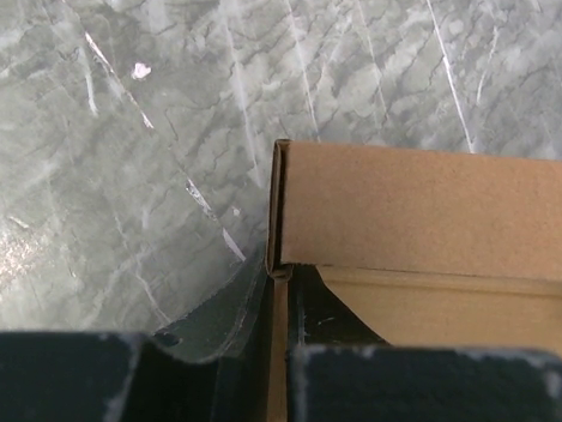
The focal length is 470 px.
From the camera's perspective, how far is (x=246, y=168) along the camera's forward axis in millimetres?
179

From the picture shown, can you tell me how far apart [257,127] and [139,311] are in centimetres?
7.9

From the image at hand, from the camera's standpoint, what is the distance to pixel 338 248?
91 millimetres

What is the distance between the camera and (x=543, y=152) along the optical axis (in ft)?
0.767

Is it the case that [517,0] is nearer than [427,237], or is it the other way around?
[427,237]

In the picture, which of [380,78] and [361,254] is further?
[380,78]

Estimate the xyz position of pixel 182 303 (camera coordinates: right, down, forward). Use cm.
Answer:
(-3.4, 3.2, 16.6)

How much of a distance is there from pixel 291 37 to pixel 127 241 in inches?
4.10

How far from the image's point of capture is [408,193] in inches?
3.57

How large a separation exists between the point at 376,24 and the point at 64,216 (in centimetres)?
15.2

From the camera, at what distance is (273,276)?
111 millimetres

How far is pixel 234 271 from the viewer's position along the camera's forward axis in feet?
0.568

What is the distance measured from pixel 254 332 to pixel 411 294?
97 millimetres

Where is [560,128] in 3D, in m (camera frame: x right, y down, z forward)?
(0.148, -0.044, 0.240)

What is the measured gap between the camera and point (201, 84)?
17.7cm

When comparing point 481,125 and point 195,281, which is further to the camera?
point 481,125

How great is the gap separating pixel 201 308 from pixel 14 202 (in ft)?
0.305

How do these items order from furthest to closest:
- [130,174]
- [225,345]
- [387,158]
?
[130,174], [387,158], [225,345]

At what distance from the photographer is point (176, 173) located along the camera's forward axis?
17.0 cm

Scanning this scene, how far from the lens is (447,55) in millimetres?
219

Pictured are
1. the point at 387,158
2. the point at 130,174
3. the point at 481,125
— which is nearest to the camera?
the point at 387,158

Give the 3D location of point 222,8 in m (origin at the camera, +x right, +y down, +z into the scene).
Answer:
(-0.023, -0.079, 0.183)

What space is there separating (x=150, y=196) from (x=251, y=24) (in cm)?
8.0
